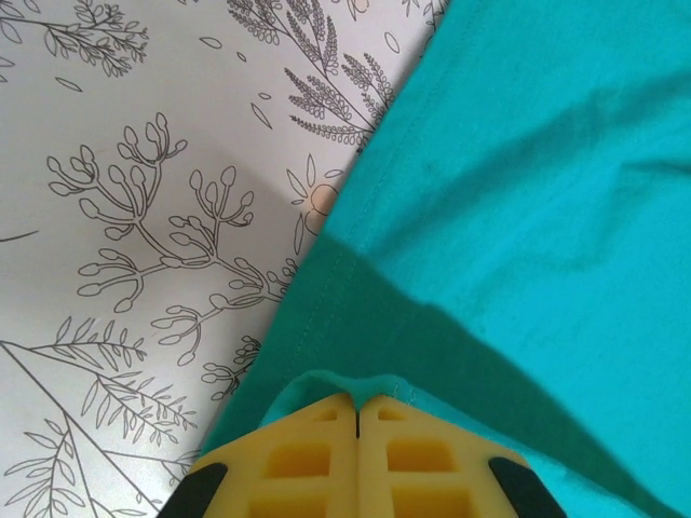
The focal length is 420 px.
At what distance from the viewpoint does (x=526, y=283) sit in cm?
19.4

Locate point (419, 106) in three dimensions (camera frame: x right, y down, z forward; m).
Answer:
(0.026, -0.057, 0.156)

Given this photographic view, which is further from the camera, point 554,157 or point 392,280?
point 554,157

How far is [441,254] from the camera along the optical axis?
164 millimetres

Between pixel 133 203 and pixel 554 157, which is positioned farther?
pixel 554 157

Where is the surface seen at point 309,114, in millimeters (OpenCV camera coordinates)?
(-13, -47, 136)

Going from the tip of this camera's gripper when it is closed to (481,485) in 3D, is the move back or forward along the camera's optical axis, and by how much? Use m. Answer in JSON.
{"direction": "back", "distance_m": 0.036}

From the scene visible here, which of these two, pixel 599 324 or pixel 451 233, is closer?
pixel 451 233

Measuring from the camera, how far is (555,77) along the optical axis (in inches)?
7.50

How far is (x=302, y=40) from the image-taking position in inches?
5.20

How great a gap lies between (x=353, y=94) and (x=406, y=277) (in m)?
0.068

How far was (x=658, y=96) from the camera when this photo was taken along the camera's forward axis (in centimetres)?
22.3

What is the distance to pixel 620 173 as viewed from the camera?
218mm

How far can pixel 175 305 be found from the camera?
4.81 inches

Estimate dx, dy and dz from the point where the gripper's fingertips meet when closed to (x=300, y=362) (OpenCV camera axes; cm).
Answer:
(-1.8, 0.0, 4.7)

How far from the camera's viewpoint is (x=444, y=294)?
0.553ft

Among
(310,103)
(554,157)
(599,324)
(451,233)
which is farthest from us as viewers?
(599,324)

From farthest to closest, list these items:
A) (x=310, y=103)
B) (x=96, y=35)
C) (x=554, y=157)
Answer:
(x=554, y=157), (x=310, y=103), (x=96, y=35)

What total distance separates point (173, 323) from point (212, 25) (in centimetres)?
8.7

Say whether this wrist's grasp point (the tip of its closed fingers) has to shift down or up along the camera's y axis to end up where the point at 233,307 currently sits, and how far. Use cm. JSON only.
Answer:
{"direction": "up", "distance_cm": 2.0}

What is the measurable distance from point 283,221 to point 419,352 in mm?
76

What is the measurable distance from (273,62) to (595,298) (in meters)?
0.198

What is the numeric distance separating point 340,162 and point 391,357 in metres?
0.075

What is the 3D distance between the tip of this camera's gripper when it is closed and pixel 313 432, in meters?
0.022

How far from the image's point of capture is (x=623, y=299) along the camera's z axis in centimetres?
23.3

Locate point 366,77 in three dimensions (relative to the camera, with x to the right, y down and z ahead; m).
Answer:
(0.006, -0.063, 0.144)

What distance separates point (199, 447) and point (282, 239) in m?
0.070
